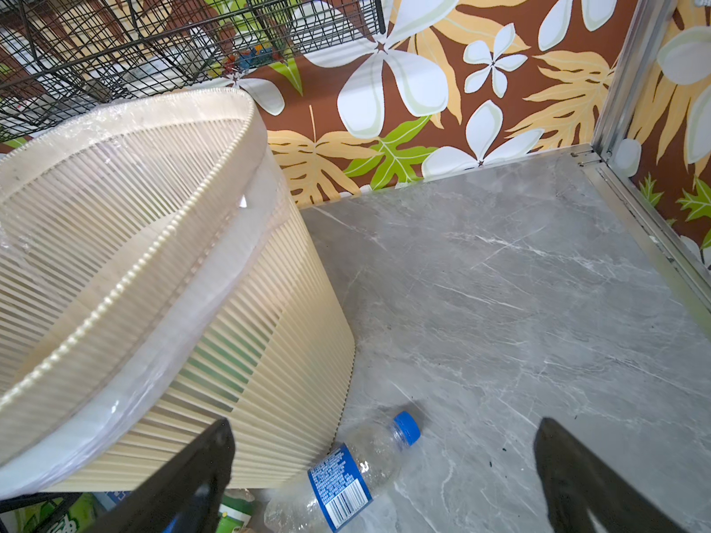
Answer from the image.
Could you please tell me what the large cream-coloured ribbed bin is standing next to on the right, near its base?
A plastic bottle

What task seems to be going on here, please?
Possibly picking up litter for the bin

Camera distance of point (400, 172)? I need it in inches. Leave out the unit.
23.5

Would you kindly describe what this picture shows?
A gripper's two dark fingers reach over a grey marbled surface where a clear plastic bottle with a blue cap lies beside a cream ribbed bin, with a black wire basket and floral-patterned walls behind.

